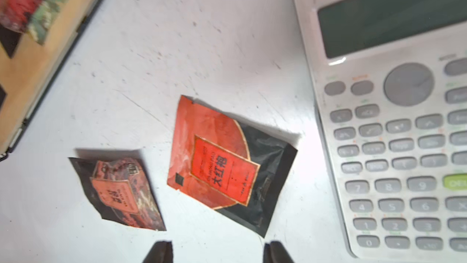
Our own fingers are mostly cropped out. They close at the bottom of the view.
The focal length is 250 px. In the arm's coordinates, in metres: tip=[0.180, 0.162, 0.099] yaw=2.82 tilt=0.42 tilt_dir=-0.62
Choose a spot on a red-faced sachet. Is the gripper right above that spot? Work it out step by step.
Red-faced sachet: pixel (225, 162)
Spot straight below the gripper: (273, 158)
Offset right in the image ≈ -0.034 m
Offset up in the image ≈ -0.010 m
Image right, in the arm's axes = (cos(yaw), sin(yaw)) = (cos(2.82), sin(2.82)) = (-0.949, 0.316)
Image up, in the arm's axes = (-sin(yaw), cos(yaw)) = (-0.316, -0.949)
Move = offset right · image right + offset up · image up = -0.034 · (-0.949, 0.316) + (-0.010) · (-0.316, -0.949) = (0.035, -0.001) m
Goal = tip + move = (0.180, 0.162) + (0.035, -0.001) = (0.215, 0.161) m
Distance to move = √(0.035² + (-0.001)²) = 0.035 m
Lined up (within 0.02 m)? 0.035 ≥ 0.02, so no
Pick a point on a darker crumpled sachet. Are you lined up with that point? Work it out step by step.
Darker crumpled sachet: pixel (119, 191)
Spot straight below the gripper: (273, 158)
Offset right in the image ≈ -0.141 m
Offset up in the image ≈ -0.064 m
Image right, in the arm's axes = (cos(yaw), sin(yaw)) = (cos(2.82), sin(2.82)) = (-0.949, 0.316)
Image up, in the arm's axes = (-sin(yaw), cos(yaw)) = (-0.316, -0.949)
Move = offset right · image right + offset up · image up = -0.141 · (-0.949, 0.316) + (-0.064) · (-0.316, -0.949) = (0.154, 0.016) m
Goal = tip + move = (0.180, 0.162) + (0.154, 0.016) = (0.334, 0.178) m
Distance to move = √(0.154² + 0.016²) = 0.155 m
Lined up (within 0.02 m)? 0.155 ≥ 0.02, so no
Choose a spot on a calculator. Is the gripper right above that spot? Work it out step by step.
Calculator: pixel (418, 124)
Spot straight below the gripper: (273, 158)
Offset right in the image ≈ 0.070 m
Offset up in the image ≈ 0.036 m
Image right, in the arm's axes = (cos(yaw), sin(yaw)) = (cos(2.82), sin(2.82)) = (-0.949, 0.316)
Image up, in the arm's axes = (-sin(yaw), cos(yaw)) = (-0.316, -0.949)
Move = offset right · image right + offset up · image up = 0.070 · (-0.949, 0.316) + 0.036 · (-0.316, -0.949) = (-0.078, -0.012) m
Goal = tip + move = (0.180, 0.162) + (-0.078, -0.012) = (0.102, 0.150) m
Distance to move = √((-0.078)² + (-0.012)²) = 0.079 m
Lined up (within 0.02 m)? 0.079 ≥ 0.02, so no
